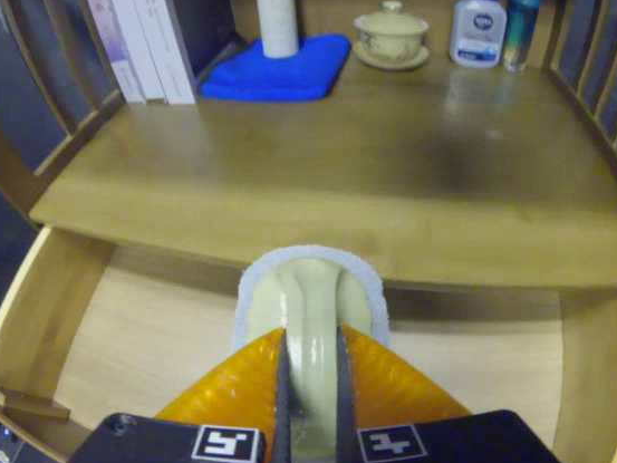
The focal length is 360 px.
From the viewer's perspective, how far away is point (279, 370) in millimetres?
115

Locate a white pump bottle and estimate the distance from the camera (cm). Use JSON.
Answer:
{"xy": [276, 6], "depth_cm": 33.0}

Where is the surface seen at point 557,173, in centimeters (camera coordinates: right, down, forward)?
(20.4, -4.8, 23.9)

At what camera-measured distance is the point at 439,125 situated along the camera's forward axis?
0.292 meters

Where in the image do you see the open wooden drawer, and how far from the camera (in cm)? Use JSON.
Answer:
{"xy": [37, 331], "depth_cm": 25.2}

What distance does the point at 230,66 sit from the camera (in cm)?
35.0

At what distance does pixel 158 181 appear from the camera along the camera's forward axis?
0.909 feet

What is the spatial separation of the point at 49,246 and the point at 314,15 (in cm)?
43.1

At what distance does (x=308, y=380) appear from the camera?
0.120 m

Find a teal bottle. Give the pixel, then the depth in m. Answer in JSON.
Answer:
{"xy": [521, 22], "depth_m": 0.301}

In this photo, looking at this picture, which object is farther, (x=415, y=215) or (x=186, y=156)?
(x=186, y=156)

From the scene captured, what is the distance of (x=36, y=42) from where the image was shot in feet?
0.699

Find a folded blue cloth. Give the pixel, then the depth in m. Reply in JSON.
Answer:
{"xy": [279, 75], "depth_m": 0.339}

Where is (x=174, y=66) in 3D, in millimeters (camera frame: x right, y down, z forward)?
(-139, -188, 310)

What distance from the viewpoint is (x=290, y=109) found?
0.326 m

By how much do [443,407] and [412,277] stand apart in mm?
124

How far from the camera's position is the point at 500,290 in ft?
0.641

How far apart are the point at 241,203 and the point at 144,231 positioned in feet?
0.251

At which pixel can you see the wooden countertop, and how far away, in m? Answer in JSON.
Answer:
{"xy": [374, 190], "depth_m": 0.251}

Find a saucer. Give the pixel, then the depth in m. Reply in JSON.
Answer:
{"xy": [396, 66], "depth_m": 0.348}

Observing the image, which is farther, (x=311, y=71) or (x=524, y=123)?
(x=311, y=71)

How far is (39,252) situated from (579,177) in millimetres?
477

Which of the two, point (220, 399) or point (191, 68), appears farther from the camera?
point (191, 68)
